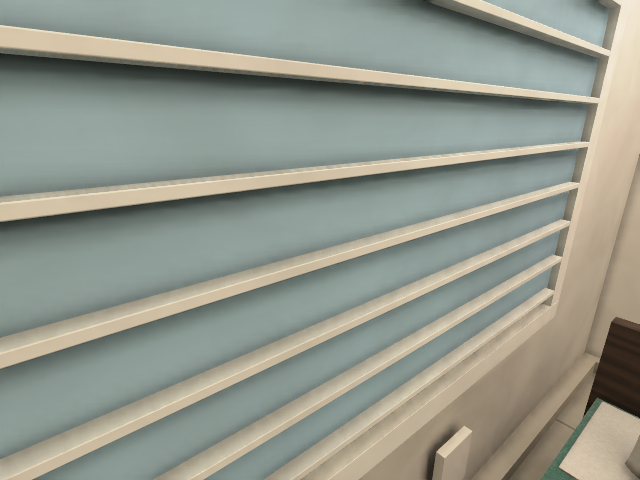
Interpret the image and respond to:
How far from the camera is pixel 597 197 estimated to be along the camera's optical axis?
1645 millimetres

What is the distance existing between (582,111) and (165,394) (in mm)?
1354

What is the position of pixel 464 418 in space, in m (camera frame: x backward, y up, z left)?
(-1.283, -0.625, -0.506)

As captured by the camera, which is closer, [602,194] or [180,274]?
[180,274]

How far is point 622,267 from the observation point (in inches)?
82.50

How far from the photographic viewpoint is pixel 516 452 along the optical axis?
5.334 ft

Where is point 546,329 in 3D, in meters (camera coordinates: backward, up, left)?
(-1.657, -0.405, -1.024)

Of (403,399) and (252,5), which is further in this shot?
(403,399)

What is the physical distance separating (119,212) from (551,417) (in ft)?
7.15

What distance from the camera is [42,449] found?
0.38 metres

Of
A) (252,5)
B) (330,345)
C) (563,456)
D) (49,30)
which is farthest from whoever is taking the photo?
(563,456)

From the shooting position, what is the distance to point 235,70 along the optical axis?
392 mm

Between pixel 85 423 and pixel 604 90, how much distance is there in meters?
1.52

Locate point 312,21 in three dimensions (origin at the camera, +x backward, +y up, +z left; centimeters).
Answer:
(-46.5, 27.7, 1.0)

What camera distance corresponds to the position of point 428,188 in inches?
28.28

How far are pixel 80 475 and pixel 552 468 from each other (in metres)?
1.27

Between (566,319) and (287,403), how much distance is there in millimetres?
1786

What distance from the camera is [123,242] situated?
15.30 inches

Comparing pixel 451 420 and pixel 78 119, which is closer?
pixel 78 119

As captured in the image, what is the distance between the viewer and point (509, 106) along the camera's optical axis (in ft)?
2.76

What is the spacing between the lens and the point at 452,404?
3.882 ft

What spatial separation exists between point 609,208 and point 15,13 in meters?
2.28

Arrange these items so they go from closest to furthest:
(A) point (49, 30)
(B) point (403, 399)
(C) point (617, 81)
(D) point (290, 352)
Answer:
(A) point (49, 30)
(D) point (290, 352)
(B) point (403, 399)
(C) point (617, 81)
